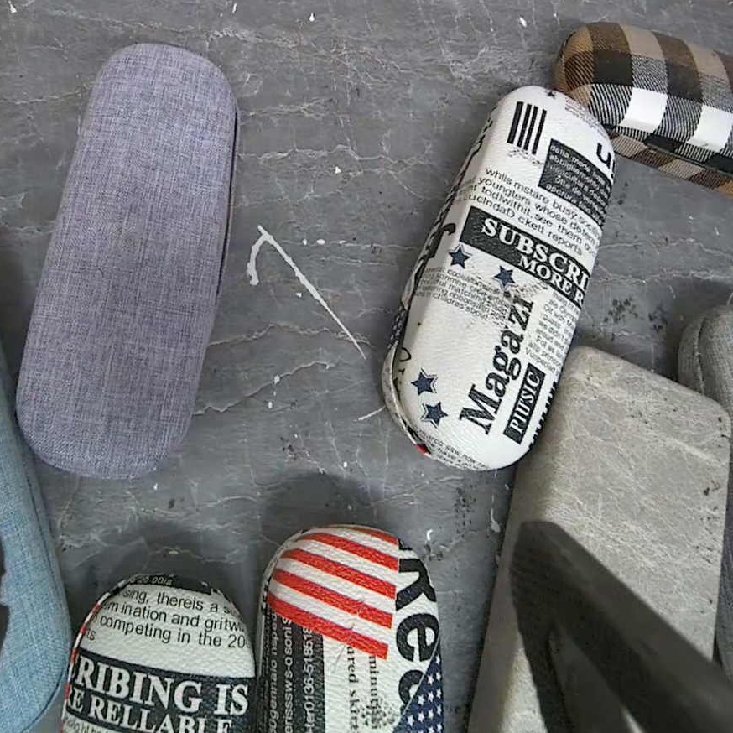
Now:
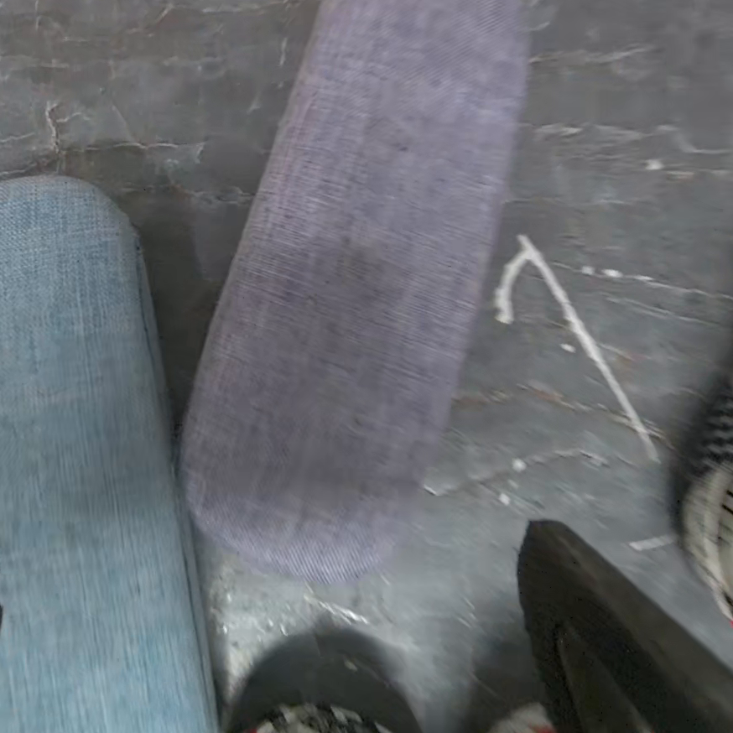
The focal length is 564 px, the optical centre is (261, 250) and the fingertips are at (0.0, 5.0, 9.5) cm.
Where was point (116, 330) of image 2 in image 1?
out of view
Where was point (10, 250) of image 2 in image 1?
out of view
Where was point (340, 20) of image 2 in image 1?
[104, 95]
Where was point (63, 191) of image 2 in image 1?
out of view
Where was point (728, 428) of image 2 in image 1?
[397, 322]
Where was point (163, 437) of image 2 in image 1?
[0, 384]
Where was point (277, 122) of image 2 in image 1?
[69, 163]
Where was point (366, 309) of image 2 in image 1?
[139, 272]
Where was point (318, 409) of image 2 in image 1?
[111, 343]
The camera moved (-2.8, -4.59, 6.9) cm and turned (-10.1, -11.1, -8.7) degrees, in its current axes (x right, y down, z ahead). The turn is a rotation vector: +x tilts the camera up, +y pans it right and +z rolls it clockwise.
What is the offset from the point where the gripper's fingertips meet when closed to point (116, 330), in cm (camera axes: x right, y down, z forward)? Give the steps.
In image 1: out of view, so can't triangulate
Estimated depth ≈ 13.5 cm
Right of the camera = (x − centre x) × depth / focal length = (116 − 261) × 13.5 / 564 = -3.5 cm
Down from the camera = (y − centre y) × depth / focal length = (330 − 250) × 13.5 / 564 = 1.9 cm
From the fingertips = (right, down, depth) − fingertips = (-3.5, 1.9, 13.5) − (0.0, 5.0, 9.5) = (-3.5, -3.1, 4.0) cm
Between the fingers? no
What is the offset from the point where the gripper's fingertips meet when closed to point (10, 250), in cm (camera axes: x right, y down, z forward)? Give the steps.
In image 1: out of view, so can't triangulate
Estimated depth ≈ 13.7 cm
Right of the camera = (x − centre x) × depth / focal length = (10 − 261) × 13.7 / 564 = -6.1 cm
Down from the camera = (y − centre y) × depth / focal length = (250 − 250) × 13.7 / 564 = 0.0 cm
From the fingertips = (right, down, depth) − fingertips = (-6.1, 0.0, 13.7) − (0.0, 5.0, 9.5) = (-6.1, -5.0, 4.2) cm
Between the fingers? no
